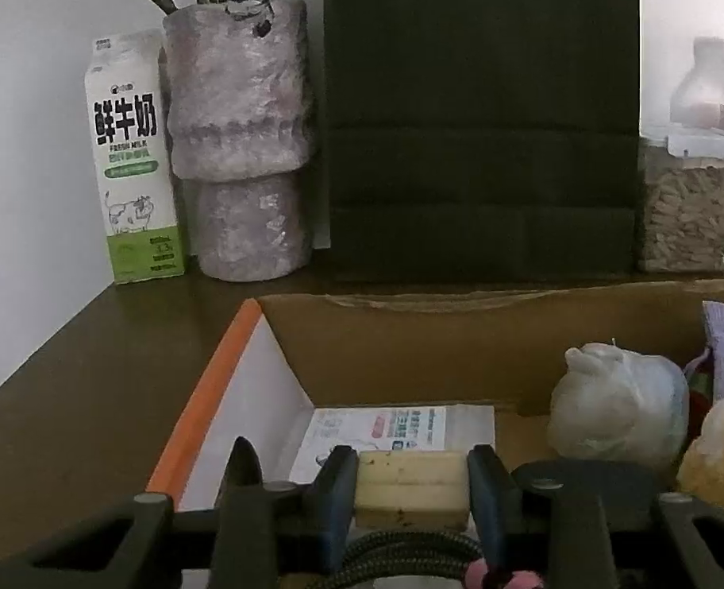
Operator: What's farther from the viewpoint: the point at (700,110) or the point at (588,477)?
Robot: It's the point at (700,110).
Operator: Next: the point at (144,265) or the point at (417,151), which is closer to the camera?
Robot: I'd say the point at (417,151).
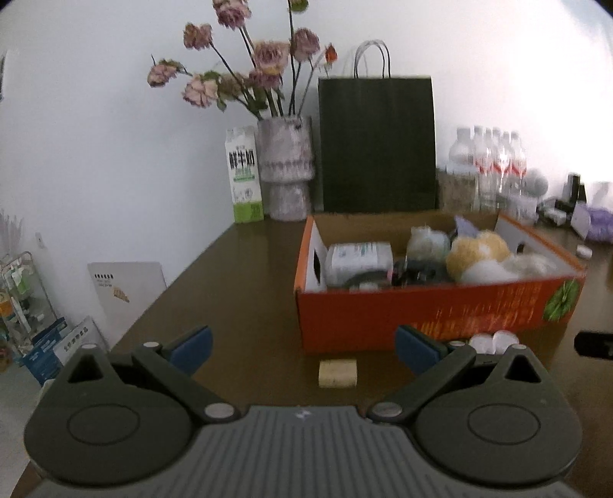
Operator: What's farther from the viewpoint: the point at (153,172) or the point at (322,12)?
Robot: It's the point at (153,172).
Operator: Next: the point at (117,279) or the point at (429,315), which is closer to the camera?
Robot: I'd say the point at (429,315).
